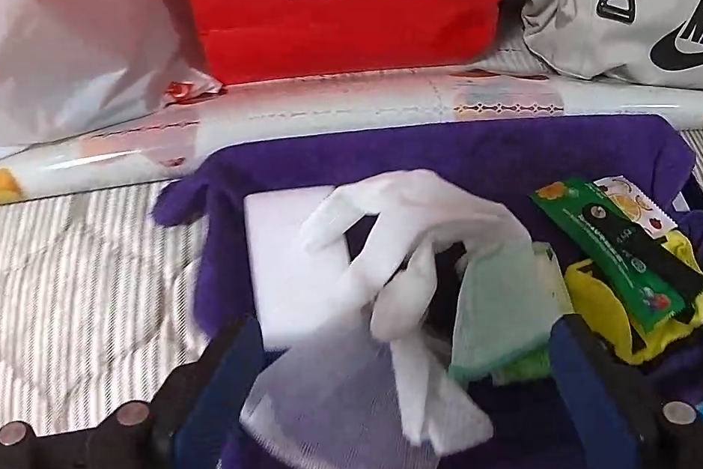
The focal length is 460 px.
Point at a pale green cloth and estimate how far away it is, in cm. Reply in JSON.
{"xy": [496, 309], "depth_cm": 20.7}
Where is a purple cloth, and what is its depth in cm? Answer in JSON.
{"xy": [383, 156], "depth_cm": 27.8}
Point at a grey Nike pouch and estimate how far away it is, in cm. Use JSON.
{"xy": [659, 2], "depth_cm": 30.7}
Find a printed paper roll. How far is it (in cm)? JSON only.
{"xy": [338, 126], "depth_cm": 27.4}
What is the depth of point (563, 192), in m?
0.30
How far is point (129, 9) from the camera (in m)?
0.24
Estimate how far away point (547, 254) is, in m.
0.25
